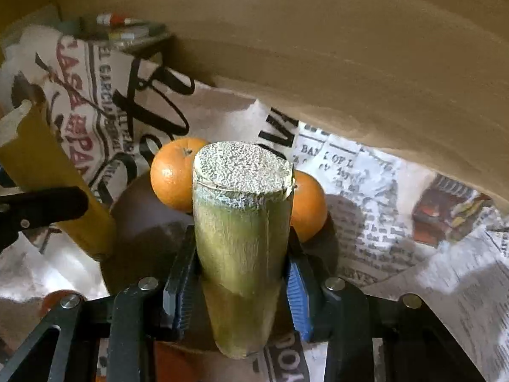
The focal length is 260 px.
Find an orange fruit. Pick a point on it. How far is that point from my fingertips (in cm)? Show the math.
Where the fingertips would meet: at (241, 242), depth: about 12.9 cm
Orange fruit: at (173, 162), depth: about 20.7 cm
Ahead = object depth - fingertip depth = 20.7 - 12.9 = 7.8 cm
Right of the fingertips: about -5.3 cm
Down from the fingertips: about -4.3 cm
Distance = sqrt(ahead^2 + right^2 + down^2) = sqrt(7.8^2 + (-5.3)^2 + (-4.3)^2) = 10.4 cm
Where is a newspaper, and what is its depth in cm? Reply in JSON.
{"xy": [411, 229], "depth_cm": 22.4}
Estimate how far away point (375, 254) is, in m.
0.214
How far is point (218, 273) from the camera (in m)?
0.089
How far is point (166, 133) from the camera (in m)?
0.275
